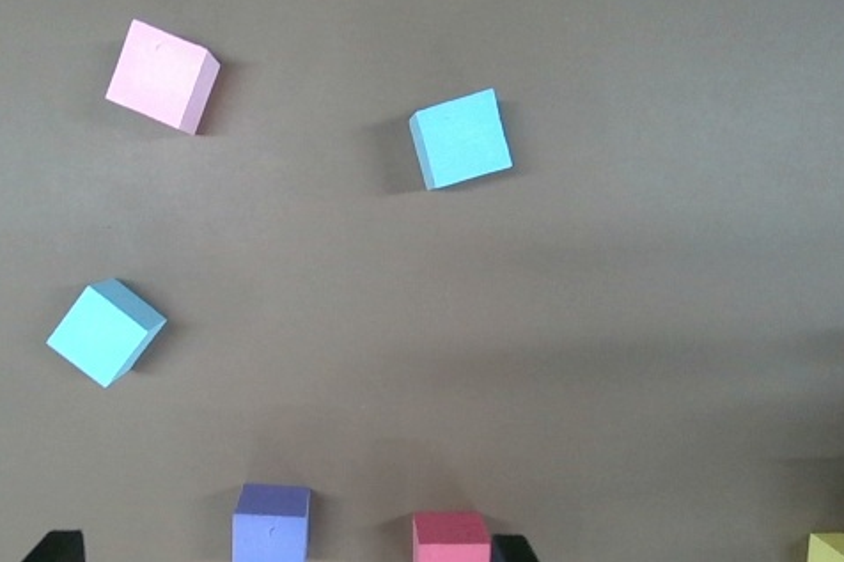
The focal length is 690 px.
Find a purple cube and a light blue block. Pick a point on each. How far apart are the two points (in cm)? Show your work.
Purple cube: at (272, 515), depth ≈ 57.2 cm
Light blue block: at (109, 325), depth ≈ 54.5 cm
Difference across the image ≈ 20.3 cm
Depth difference = 57.2 − 54.5 = 2.7 cm
Total distance = √(difference across the image² + depth difference²) = √(20.3² + 2.7²) = 20.5 cm
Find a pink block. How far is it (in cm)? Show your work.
Pixel: (165, 75)
Opposite edges: (119, 59), (208, 94)
Span in the image = √((208 − 119)² + (94 − 59)²) = 96 px
True span ≈ 7.1 cm
Distance = focal length × true span / span in the image = 690 × 7.1 / 96 = 51.0 cm
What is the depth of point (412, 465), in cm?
62.0
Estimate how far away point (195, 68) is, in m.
0.513
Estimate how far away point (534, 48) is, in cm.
55.9
